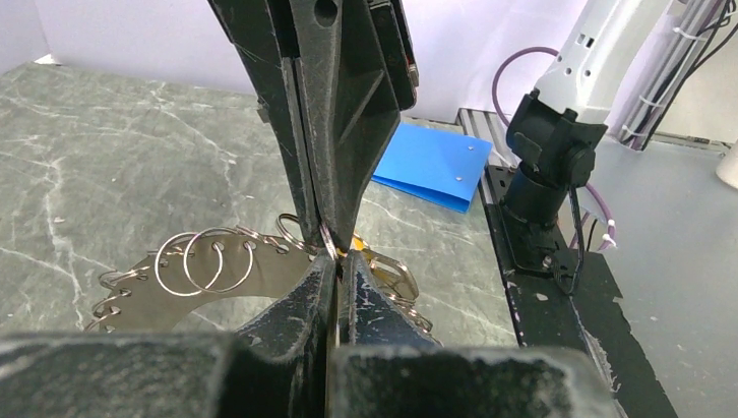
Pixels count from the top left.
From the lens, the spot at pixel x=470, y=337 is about 39.2 cm away.
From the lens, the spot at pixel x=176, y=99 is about 65.3 cm away.
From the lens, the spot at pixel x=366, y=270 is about 11.9 cm away.
